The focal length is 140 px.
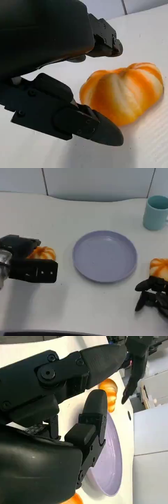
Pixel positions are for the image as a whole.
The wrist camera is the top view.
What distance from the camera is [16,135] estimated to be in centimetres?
25.0

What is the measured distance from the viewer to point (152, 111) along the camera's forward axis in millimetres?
160

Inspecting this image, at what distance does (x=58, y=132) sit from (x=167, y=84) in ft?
0.527

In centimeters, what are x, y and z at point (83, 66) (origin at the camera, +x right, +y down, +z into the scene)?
(0.0, -4.3, 32.9)

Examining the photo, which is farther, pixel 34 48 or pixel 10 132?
pixel 10 132

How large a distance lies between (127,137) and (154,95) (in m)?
0.056

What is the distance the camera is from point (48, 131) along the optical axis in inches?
3.42

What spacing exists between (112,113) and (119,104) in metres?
0.013

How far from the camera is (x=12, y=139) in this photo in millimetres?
248

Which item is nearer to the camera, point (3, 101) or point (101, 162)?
point (3, 101)

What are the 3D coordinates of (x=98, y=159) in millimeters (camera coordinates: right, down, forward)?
(16, 83, 149)

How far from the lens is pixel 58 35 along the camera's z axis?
69 mm

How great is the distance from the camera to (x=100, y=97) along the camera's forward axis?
6.00 inches

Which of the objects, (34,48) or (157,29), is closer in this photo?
(34,48)

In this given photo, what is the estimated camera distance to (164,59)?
21.8 cm

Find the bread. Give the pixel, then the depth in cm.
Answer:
[122, 92], 14.2 cm

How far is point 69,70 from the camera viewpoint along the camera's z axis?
0.345m

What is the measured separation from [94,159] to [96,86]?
0.267 feet
